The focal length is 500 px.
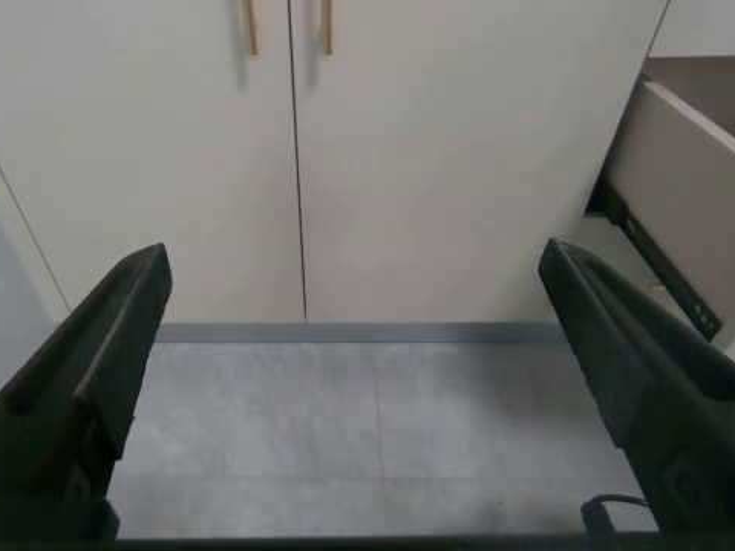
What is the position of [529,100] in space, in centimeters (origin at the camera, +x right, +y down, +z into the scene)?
(19.9, -21.8, 64.7)

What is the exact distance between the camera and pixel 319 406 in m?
0.904

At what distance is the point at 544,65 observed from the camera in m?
0.618

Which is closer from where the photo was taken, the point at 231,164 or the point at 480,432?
the point at 231,164

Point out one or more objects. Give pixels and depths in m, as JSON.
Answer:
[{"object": "cabinet doors", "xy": [287, 155], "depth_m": 0.672}]

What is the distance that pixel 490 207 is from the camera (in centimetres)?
75.2

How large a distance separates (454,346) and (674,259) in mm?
478

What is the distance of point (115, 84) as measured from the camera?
588 millimetres

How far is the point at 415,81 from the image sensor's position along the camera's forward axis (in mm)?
620

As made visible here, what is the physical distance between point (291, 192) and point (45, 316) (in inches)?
19.77

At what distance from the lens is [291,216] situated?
29.05 inches

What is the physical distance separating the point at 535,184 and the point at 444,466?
464 millimetres

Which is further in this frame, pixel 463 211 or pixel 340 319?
pixel 340 319

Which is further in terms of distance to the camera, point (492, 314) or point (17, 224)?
point (492, 314)

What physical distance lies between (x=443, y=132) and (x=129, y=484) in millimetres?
713

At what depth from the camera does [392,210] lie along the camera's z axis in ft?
2.442

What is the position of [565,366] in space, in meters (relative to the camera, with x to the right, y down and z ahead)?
(0.374, 0.174, 0.987)

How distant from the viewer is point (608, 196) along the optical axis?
73.3 centimetres
